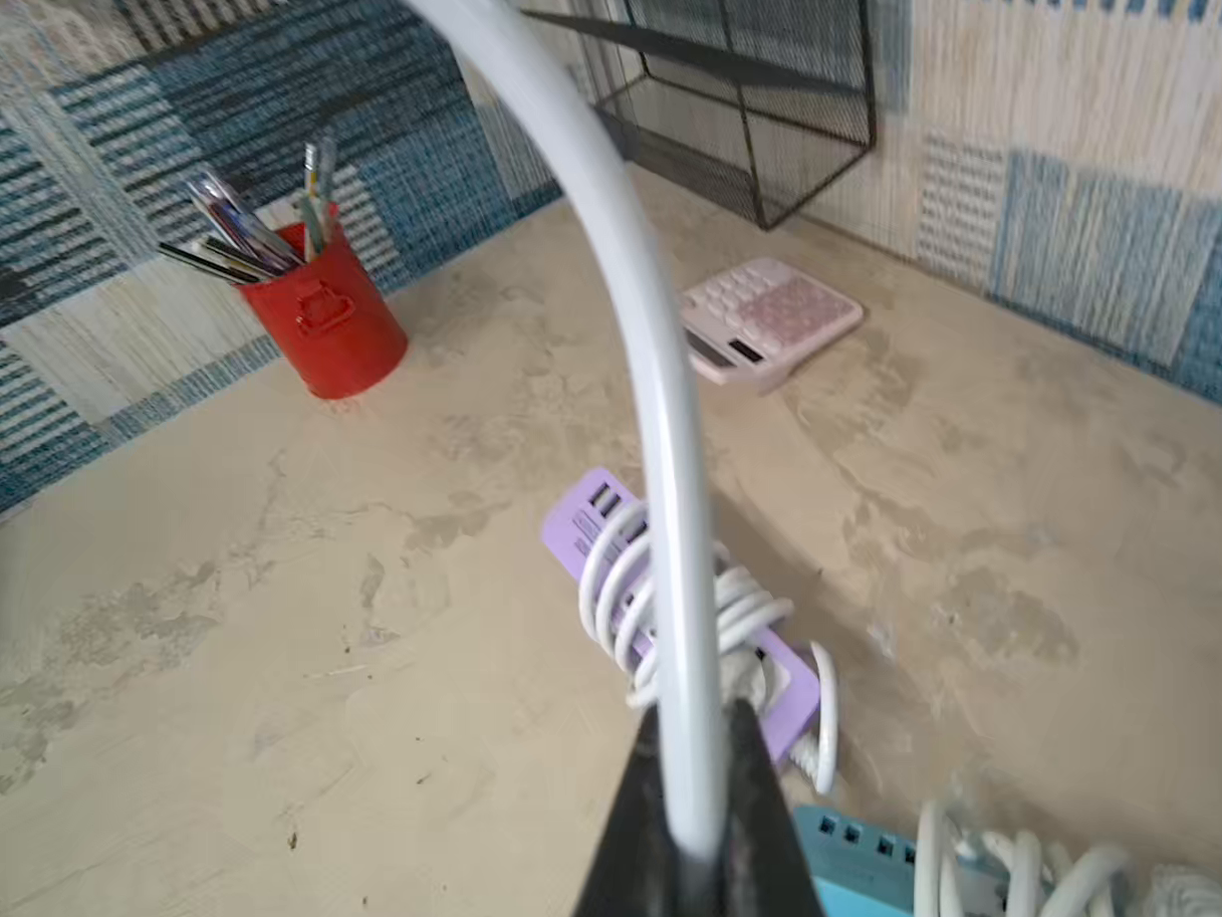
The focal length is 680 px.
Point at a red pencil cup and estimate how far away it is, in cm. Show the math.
Pixel: (326, 316)
Edges: (300, 268), (377, 381)
Apparent size = √((377 − 300)² + (381 − 268)²) = 137 px
Real size ≈ 10.8 cm
Distance from the camera = focal length × real size ÷ apparent size = 680 × 10.8 ÷ 137 = 53.6 cm
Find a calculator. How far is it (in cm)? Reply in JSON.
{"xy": [761, 316], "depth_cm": 51.5}
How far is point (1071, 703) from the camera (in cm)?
30.9
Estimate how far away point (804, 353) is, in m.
0.488
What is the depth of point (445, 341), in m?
0.621
